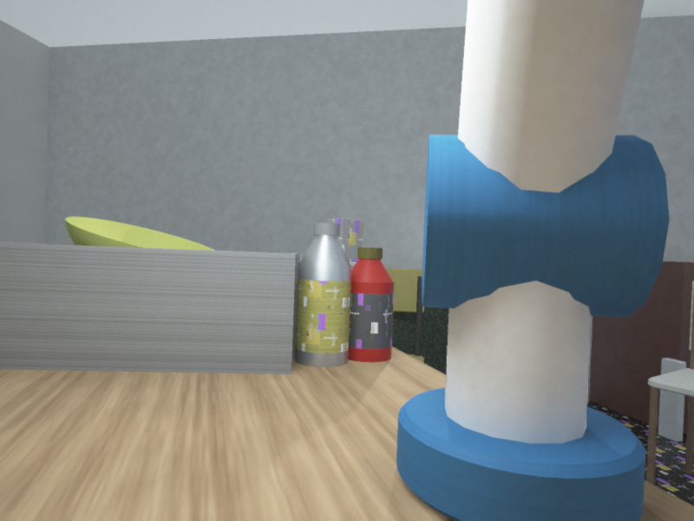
please estimate depth for the bottle at x=324, y=300
Reply in plain English.
=> The bottle at x=324, y=300 sits about 19.5in away.
Compared with pixel x=439, y=347, is pixel x=546, y=302 farther from the camera? (yes/no)
=> no
Distance from camera: which is greater, pixel x=89, y=369 or pixel x=527, y=478? Reply in plain English.
=> Pixel x=89, y=369 is further away.
How far does the bottle at x=324, y=300 sit from pixel x=439, y=347? Reply in plain English.
=> 75.2in
From where this photo was taken, how far away is pixel x=325, y=355? Reply in plain English.
=> The depth is 19.5in.
how far apart pixel x=89, y=369 and pixel x=94, y=270
Reply in plain English.
=> Straight line: 3.7in.
What is the depth value of pixel x=94, y=270? Reply in plain English.
=> Estimated at 17.6in.
